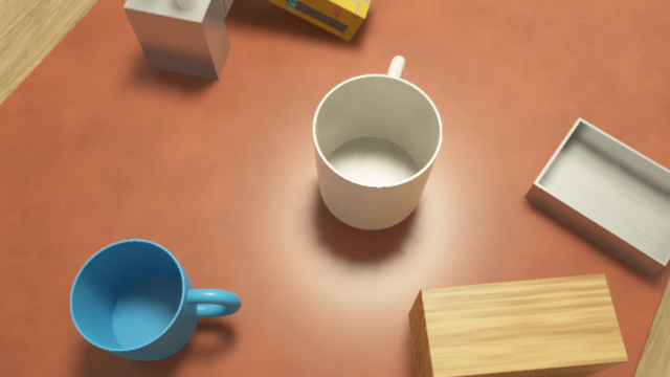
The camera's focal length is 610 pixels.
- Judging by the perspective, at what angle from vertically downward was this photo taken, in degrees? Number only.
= 24
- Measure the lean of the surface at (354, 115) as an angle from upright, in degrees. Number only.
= 2
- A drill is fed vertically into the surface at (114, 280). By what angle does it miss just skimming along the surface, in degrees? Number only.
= 5
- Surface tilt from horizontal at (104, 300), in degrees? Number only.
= 84
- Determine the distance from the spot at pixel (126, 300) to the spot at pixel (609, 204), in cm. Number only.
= 38
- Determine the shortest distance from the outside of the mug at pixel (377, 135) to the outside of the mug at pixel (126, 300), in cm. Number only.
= 10
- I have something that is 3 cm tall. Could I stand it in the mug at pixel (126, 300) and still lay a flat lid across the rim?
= Yes
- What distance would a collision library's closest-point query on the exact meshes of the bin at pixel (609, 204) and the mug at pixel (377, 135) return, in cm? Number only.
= 8
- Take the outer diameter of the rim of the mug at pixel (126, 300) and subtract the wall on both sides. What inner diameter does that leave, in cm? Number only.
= 7
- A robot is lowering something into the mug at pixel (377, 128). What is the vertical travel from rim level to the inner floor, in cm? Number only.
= 8
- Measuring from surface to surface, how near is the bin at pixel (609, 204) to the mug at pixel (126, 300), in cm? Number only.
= 24
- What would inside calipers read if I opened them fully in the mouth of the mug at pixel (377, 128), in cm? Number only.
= 9
